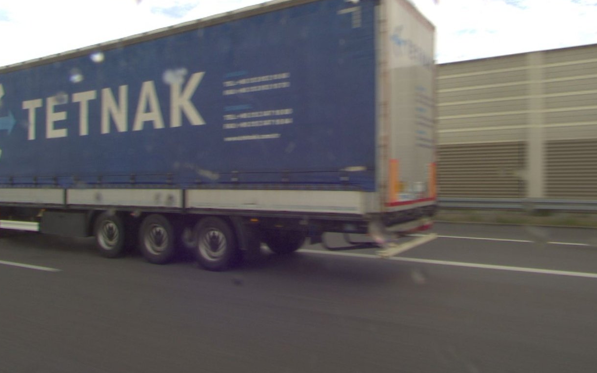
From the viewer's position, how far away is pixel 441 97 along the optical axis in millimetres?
6000

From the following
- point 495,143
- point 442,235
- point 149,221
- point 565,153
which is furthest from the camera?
point 495,143

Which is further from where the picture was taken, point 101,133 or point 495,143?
point 495,143

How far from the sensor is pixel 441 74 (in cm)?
583

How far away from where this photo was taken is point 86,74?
30.8 feet

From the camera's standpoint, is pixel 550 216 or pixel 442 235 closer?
pixel 442 235

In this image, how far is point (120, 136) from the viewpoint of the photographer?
8883 mm

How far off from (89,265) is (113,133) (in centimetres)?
238

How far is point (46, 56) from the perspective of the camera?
10016mm

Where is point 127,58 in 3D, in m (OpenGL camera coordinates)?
(-3.19, 2.30, -8.79)

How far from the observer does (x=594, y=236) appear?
12.4 metres

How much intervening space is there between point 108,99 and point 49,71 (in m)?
2.09

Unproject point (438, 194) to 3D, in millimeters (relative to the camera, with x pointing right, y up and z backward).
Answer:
(1729, -94, -5949)

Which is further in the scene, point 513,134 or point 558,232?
point 513,134

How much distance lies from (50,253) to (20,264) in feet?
4.14

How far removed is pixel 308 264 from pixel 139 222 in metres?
3.13

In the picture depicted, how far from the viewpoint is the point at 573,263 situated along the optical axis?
27.8 feet

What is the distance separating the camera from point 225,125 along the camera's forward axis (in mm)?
7582

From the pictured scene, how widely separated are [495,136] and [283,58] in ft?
42.6

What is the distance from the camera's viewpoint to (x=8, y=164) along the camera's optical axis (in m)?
10.8

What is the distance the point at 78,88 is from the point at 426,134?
279 inches

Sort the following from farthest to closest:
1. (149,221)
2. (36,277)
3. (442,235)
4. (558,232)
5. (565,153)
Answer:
(565,153)
(558,232)
(149,221)
(36,277)
(442,235)

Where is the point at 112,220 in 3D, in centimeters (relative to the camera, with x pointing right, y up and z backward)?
(-354, -61, -907)
